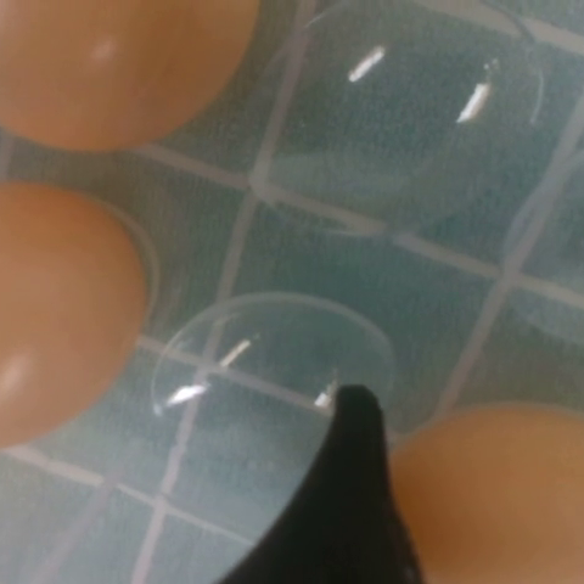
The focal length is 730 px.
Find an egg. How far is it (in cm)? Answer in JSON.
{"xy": [31, 282], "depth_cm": 11.4}
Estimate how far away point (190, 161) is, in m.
0.14
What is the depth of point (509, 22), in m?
0.12
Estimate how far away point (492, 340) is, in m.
0.14
